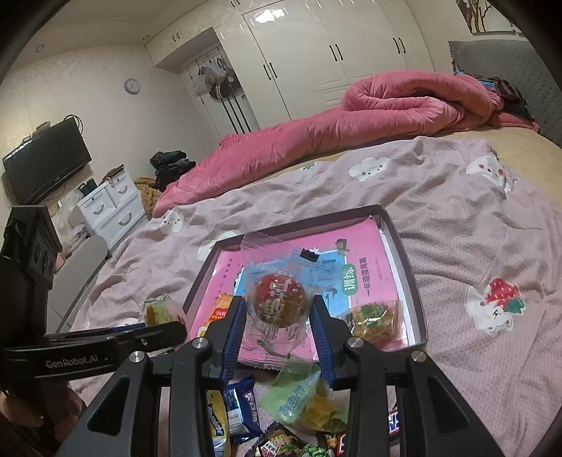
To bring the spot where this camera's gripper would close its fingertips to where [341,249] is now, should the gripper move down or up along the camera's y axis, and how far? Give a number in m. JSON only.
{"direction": "up", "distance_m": 0.032}

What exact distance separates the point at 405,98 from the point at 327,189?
0.649 metres

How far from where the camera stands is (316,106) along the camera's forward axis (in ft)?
6.974

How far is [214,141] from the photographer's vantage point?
313.9 centimetres

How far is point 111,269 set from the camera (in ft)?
1.572

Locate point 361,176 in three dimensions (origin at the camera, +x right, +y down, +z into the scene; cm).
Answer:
(18.1, -15.1, 42.7)

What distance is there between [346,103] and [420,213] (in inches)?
31.27

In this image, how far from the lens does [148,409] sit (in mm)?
48

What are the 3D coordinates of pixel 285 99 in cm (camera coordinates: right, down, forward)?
(7.9, -172.4, 211.5)

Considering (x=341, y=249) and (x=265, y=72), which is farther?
(x=265, y=72)

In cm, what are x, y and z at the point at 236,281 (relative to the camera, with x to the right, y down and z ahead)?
(-6.7, 5.7, 33.7)

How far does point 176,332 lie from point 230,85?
3.446 m

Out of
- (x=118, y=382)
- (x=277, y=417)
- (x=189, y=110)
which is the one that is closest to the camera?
(x=118, y=382)

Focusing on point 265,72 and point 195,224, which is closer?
point 195,224

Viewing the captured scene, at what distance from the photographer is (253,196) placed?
530 millimetres

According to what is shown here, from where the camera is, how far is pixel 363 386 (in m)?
0.054

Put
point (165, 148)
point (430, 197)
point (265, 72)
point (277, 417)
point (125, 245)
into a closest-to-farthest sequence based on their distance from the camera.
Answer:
point (277, 417) < point (430, 197) < point (125, 245) < point (265, 72) < point (165, 148)

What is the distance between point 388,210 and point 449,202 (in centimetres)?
10.7

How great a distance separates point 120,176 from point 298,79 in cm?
208.9

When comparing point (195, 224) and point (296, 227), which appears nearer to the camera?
point (296, 227)

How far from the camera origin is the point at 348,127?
2.001ft

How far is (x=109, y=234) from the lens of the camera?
115.3 cm

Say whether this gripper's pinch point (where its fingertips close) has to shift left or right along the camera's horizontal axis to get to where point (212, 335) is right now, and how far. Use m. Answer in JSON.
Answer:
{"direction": "left", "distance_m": 0.030}

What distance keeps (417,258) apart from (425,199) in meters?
0.119

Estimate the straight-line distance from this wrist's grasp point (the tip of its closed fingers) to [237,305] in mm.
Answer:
31

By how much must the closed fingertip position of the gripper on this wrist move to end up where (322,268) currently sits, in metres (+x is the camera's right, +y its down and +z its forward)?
(0.059, -0.006, 0.161)

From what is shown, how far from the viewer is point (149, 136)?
1917mm
